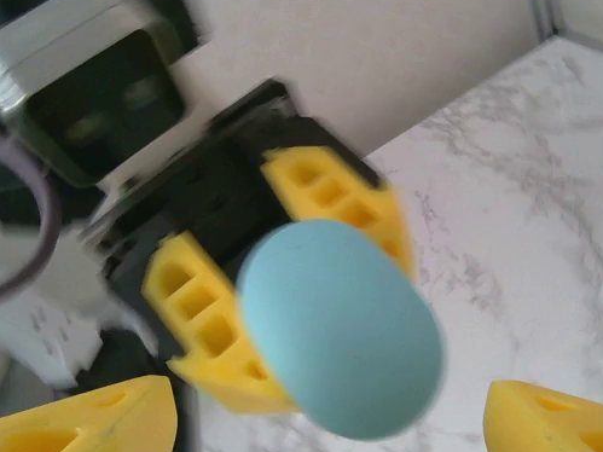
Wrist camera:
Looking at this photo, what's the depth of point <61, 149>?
Close to 0.128 m.
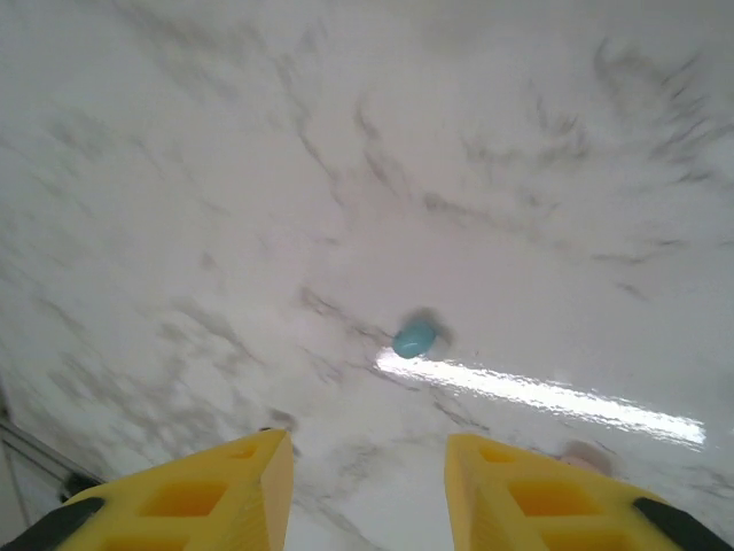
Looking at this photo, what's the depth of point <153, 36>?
Close to 0.271 m.
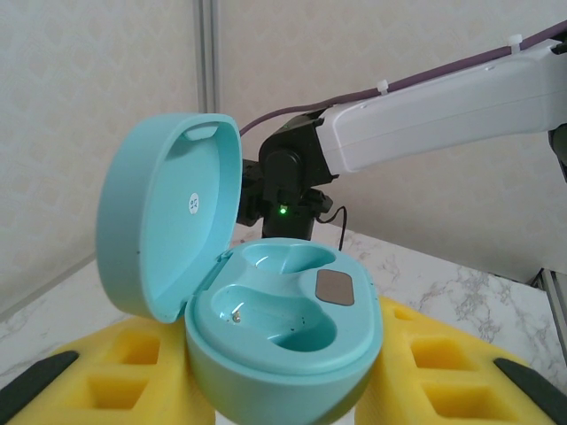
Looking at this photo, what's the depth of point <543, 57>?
Close to 0.221 m.
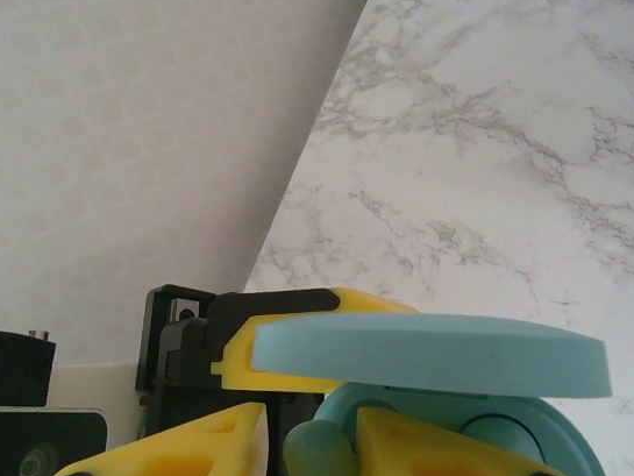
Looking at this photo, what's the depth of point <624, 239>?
Close to 0.370 m.
